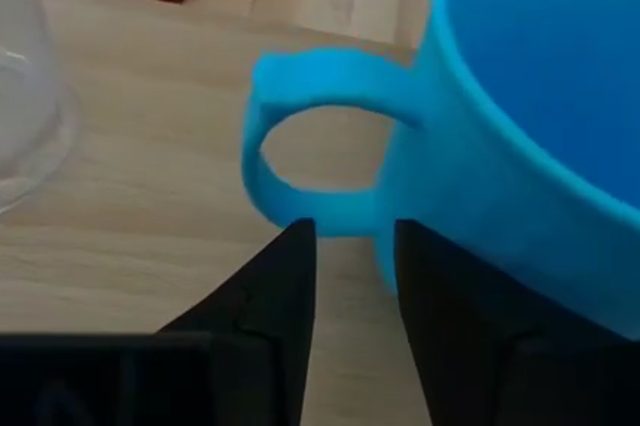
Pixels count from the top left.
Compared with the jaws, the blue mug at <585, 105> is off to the right.
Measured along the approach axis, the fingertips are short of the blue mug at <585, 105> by 3.4 centimeters.
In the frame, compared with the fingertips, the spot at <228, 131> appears higher.
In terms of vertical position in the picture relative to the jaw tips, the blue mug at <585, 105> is further up.
